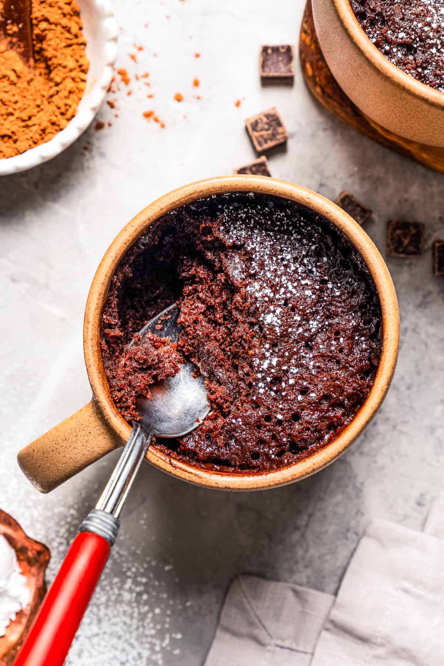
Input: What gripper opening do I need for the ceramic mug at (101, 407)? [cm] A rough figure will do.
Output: 9 cm
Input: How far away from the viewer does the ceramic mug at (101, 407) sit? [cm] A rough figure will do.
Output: 27 cm
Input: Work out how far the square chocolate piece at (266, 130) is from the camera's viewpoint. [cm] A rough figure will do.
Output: 33 cm
